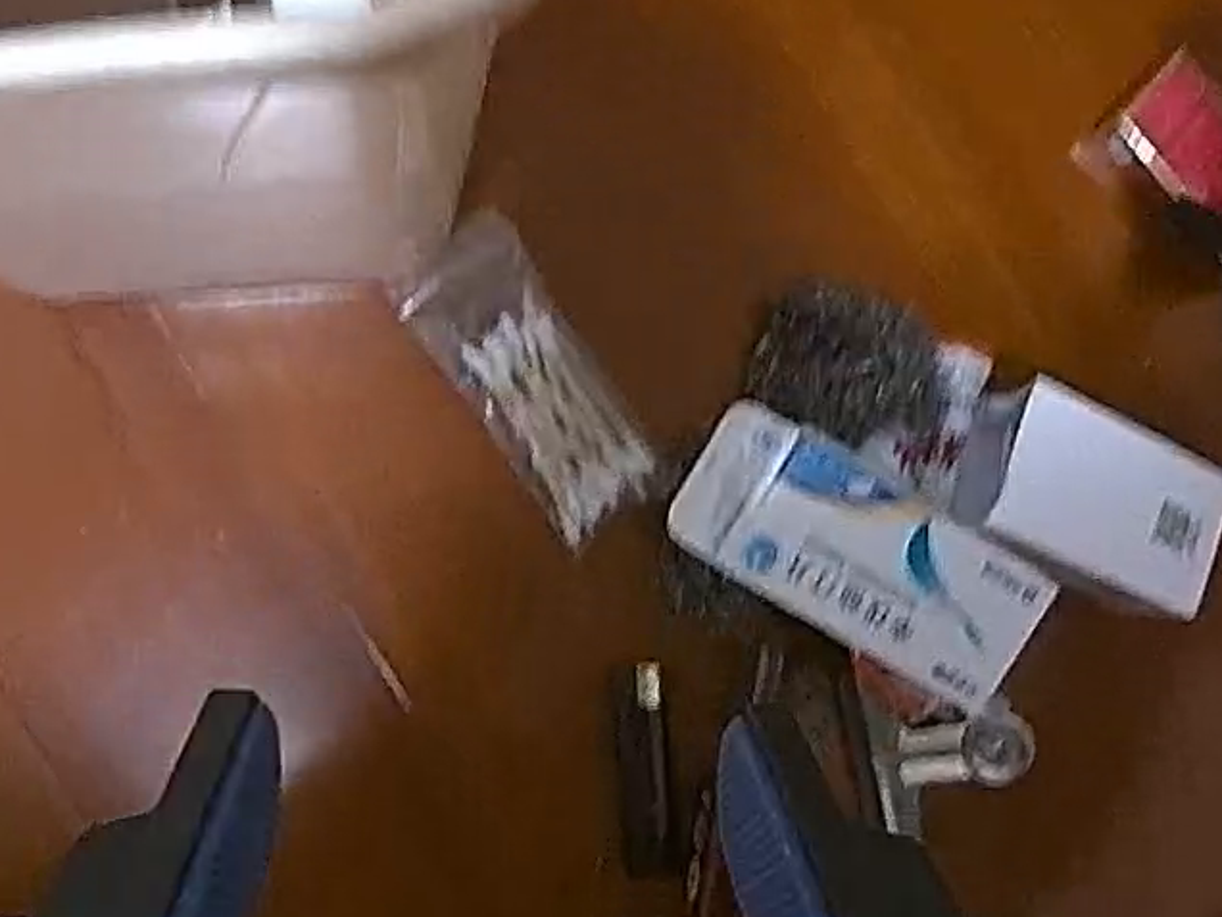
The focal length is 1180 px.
Prompt: Determine the physical width of the white box @ (777, 502).
Response: Approximately 5.4 centimeters.

Prompt: how far away is the white box @ (777, 502) from the camera in this shot
Response: Approximately 37.1 centimeters.

